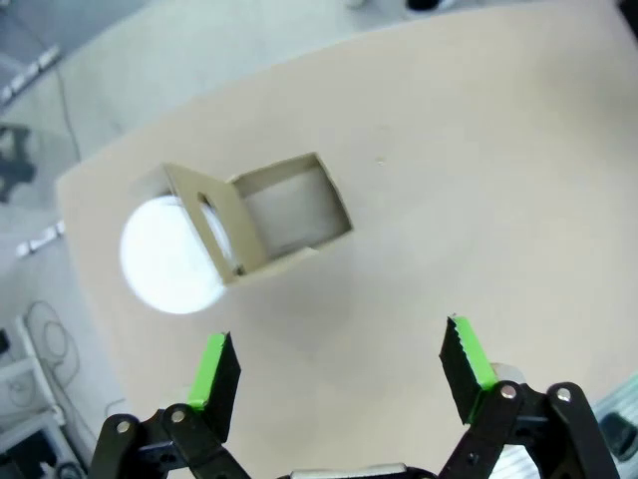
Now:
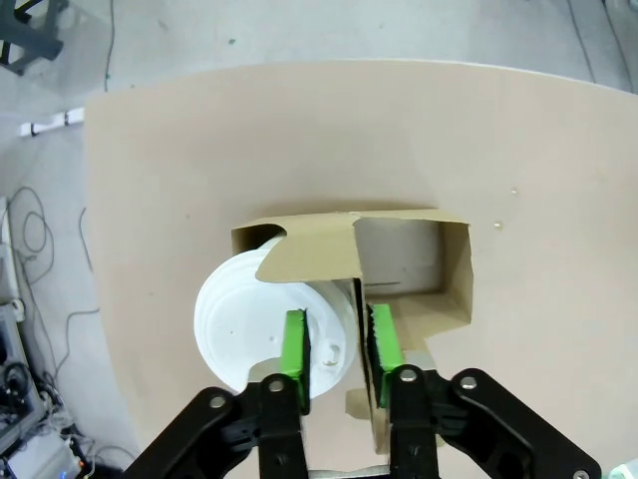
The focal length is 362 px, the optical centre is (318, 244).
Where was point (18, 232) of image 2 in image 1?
[40, 342]
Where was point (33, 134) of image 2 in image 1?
[31, 251]
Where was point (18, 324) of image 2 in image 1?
[61, 428]
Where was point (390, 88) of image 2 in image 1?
[257, 94]
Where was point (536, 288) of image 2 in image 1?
[440, 200]
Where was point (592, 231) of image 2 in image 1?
[475, 134]
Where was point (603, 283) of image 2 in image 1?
[512, 175]
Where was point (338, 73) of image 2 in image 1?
[218, 99]
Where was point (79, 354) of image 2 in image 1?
hidden
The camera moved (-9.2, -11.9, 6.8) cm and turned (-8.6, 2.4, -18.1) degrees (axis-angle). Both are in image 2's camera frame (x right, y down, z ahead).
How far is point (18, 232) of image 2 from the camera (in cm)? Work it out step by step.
Same point in image 1: (40, 342)
Lens distortion: too large to triangulate
Depth ≈ 131.3 cm
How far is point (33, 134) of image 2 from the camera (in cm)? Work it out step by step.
Same point in image 1: (31, 251)
Lens distortion: too large to triangulate
Depth ≈ 125.2 cm
